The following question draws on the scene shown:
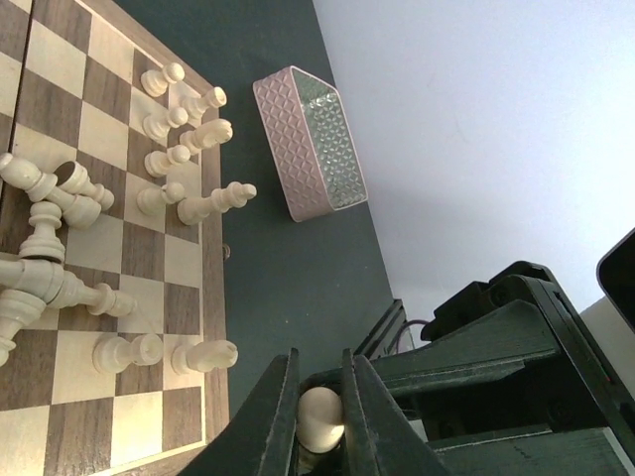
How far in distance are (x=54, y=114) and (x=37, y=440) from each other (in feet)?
0.487

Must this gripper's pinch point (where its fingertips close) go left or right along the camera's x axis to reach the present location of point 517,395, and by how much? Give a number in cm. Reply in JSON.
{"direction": "right", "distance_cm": 6.6}

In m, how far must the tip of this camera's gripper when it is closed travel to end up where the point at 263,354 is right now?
0.262

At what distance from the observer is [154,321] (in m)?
0.218

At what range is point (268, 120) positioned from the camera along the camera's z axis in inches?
17.42

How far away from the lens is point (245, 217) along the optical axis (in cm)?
36.9

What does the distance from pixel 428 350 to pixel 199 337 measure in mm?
177

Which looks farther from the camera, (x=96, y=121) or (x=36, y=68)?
(x=96, y=121)

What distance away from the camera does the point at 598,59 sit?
64.1 centimetres

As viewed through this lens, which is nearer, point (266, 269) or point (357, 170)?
point (266, 269)

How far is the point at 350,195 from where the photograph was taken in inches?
23.30

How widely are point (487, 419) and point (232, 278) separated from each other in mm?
237

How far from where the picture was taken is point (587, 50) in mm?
646

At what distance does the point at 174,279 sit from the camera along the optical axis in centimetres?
23.9

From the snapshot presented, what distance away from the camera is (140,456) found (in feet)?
0.624

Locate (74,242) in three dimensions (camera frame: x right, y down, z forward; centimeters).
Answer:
(-11.8, 0.1, 18.6)

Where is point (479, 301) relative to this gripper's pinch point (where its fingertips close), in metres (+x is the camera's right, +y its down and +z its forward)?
(0.062, -0.009, 0.055)

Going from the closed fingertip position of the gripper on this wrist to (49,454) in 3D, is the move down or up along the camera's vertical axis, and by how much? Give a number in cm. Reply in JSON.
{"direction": "down", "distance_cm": 5.3}

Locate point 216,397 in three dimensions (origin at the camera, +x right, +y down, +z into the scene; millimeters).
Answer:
(-65, 100, 247)

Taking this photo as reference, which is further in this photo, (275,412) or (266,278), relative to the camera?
(266,278)

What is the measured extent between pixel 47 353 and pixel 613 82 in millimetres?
825

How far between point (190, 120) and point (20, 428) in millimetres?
213

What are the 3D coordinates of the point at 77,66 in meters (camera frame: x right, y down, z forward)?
(-0.131, -0.095, 0.210)

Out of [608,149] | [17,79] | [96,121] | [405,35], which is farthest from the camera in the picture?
[405,35]

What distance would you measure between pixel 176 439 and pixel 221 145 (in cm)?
24.9

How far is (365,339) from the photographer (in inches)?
22.79

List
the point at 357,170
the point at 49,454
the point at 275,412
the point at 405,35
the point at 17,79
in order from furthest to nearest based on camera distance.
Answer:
the point at 405,35
the point at 357,170
the point at 17,79
the point at 49,454
the point at 275,412
